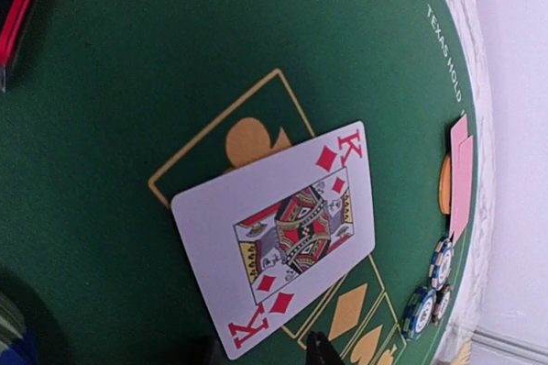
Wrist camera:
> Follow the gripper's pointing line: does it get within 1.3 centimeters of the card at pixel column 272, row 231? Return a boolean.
false
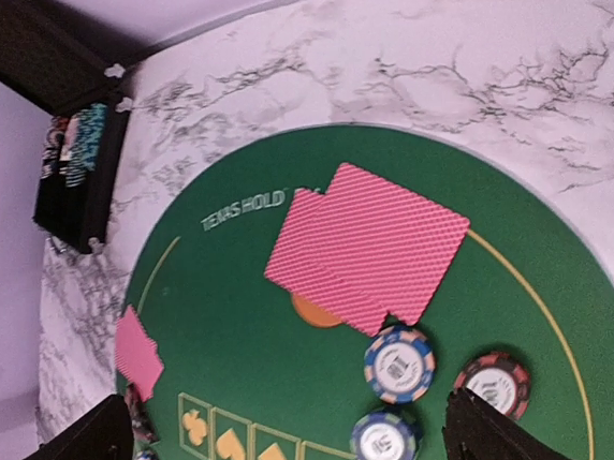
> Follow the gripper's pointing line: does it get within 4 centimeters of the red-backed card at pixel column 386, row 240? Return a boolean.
false
